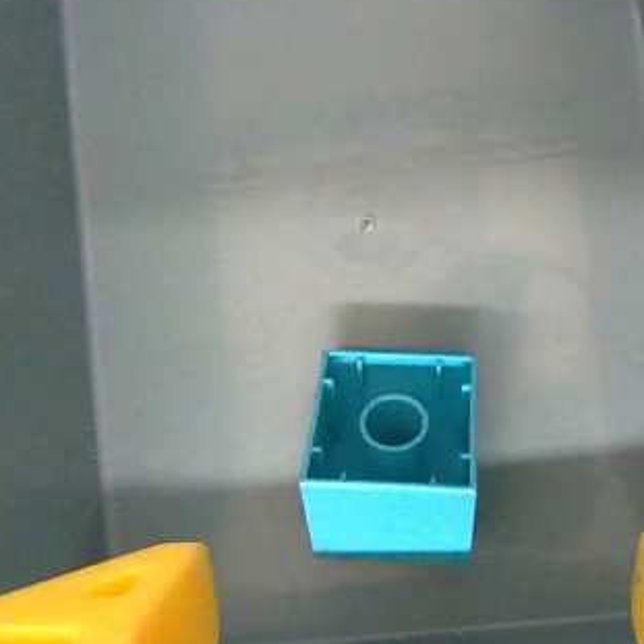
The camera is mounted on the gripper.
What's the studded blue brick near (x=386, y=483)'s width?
In reality, the studded blue brick near (x=386, y=483) is 3.1 cm wide.
